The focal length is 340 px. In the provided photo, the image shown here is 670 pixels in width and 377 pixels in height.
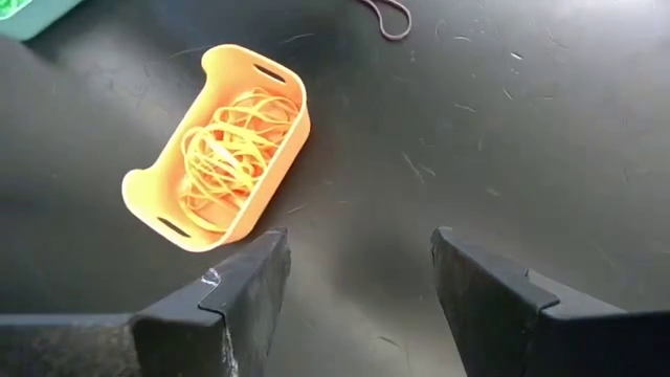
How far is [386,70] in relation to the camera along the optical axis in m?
0.320

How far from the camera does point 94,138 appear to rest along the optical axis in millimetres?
357

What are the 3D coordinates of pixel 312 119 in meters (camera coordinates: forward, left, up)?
(0.323, 0.021, 0.065)

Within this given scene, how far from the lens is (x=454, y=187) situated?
29.1 centimetres

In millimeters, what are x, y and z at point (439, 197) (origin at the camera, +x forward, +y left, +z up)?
(292, -90, -8)

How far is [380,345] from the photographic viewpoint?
0.910 ft

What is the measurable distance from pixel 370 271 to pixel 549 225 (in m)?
0.151

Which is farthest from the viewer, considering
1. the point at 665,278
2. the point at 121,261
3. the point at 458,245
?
the point at 121,261

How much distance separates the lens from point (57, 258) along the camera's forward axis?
33.8cm

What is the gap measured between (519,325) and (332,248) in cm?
23.9

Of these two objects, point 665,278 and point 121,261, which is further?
point 121,261

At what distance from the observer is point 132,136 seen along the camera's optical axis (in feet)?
1.149

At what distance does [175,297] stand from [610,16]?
1.312 ft

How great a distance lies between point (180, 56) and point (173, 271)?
0.224 metres

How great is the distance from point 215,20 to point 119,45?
0.115 m

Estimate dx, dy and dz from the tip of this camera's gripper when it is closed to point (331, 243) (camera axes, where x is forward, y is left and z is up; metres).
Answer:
(0.189, 0.013, -0.030)

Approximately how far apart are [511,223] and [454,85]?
13.1 centimetres

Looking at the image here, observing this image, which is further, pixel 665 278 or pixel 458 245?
pixel 665 278

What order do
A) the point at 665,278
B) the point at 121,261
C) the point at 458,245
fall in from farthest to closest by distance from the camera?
the point at 121,261, the point at 665,278, the point at 458,245

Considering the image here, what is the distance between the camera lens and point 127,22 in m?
0.380

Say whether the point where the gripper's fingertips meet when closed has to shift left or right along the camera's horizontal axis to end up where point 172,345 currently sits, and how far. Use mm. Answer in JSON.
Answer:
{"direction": "left", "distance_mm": 31}

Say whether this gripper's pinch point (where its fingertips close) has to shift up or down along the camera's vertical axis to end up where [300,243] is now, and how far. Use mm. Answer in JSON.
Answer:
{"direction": "down", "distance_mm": 31}

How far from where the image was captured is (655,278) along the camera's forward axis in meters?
0.256

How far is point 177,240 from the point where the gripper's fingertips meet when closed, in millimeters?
199

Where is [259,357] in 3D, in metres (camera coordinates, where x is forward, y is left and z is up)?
(0.078, 0.017, -0.039)

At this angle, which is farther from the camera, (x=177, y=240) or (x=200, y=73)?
(x=200, y=73)

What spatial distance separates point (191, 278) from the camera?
312mm
